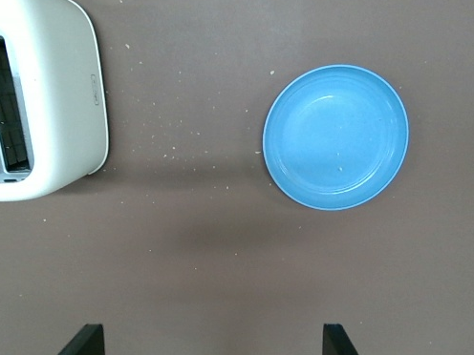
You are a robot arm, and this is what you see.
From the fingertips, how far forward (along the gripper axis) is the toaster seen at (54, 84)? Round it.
22 centimetres.
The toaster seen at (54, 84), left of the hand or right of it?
Left.
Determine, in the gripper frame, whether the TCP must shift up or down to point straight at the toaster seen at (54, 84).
Up.
